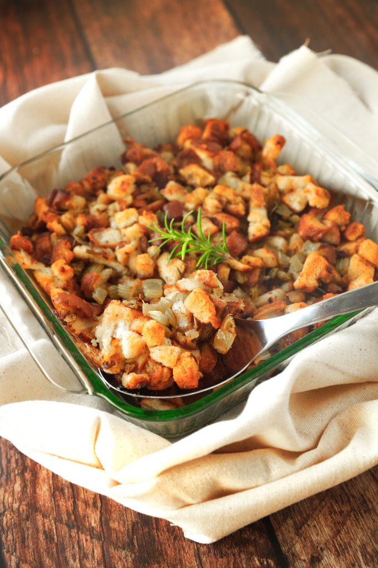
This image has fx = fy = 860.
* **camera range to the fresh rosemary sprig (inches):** 21.4
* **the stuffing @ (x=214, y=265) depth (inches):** 21.7
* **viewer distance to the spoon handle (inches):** 19.6
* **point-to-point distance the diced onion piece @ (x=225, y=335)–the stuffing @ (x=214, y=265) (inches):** 2.6
